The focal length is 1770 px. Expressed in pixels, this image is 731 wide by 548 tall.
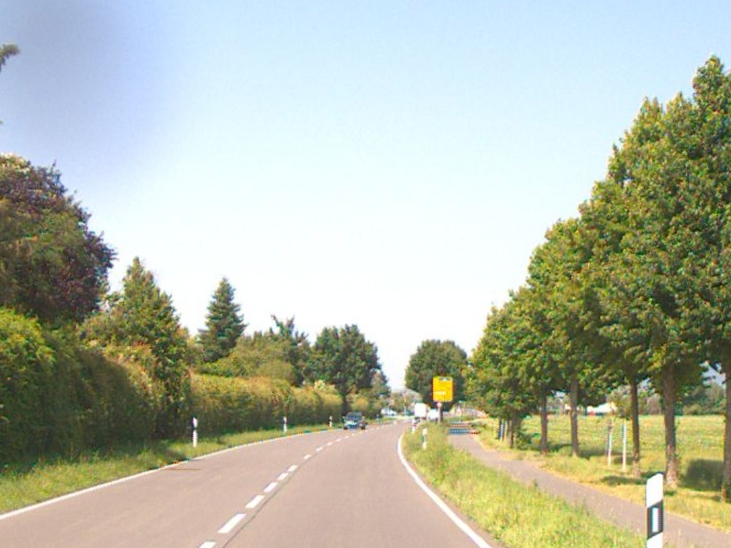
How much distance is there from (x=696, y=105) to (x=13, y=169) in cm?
1800

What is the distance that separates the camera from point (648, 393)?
6166 centimetres

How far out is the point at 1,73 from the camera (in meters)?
41.0

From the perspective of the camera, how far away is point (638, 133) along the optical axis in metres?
56.3

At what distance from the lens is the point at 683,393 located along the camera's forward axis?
55959 mm

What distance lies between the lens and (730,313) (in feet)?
148

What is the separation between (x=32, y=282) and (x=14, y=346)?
795 cm

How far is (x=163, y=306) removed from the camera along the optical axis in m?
68.7

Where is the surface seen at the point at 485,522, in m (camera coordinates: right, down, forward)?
(1.69, 3.32, 24.79)

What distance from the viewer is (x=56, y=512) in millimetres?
26286

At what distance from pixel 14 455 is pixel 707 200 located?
1895 centimetres

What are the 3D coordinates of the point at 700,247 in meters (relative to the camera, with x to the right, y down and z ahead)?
(8.61, -0.64, 45.74)

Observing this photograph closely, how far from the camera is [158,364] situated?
68464 millimetres

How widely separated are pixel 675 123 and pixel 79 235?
15994 mm

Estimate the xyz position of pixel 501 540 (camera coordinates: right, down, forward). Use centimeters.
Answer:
(169, 314, 2178)

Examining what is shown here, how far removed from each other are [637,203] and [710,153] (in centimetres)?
688

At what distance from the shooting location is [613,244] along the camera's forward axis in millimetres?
55605
